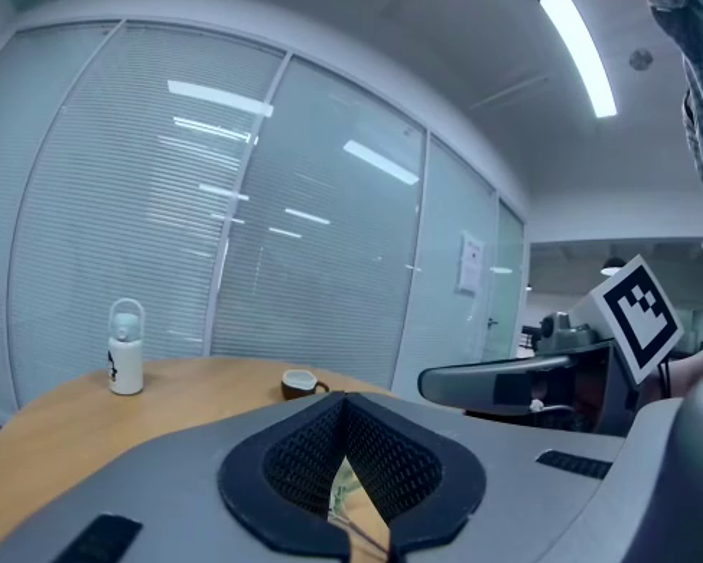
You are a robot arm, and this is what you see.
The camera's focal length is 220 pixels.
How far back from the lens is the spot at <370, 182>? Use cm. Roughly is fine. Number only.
117
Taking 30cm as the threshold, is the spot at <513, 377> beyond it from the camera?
Nope
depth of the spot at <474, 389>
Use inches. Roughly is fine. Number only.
5
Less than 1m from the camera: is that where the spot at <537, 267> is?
Nope
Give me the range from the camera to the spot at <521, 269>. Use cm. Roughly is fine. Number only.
240
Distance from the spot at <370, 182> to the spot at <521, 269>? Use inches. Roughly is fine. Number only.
96
